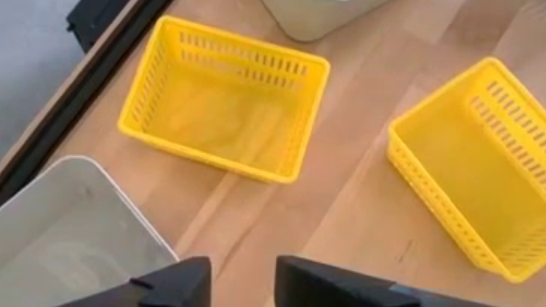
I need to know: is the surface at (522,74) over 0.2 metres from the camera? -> Yes
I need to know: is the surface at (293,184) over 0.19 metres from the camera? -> Yes
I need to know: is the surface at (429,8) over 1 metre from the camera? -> No
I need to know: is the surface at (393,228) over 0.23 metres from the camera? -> Yes
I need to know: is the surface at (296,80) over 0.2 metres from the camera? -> Yes
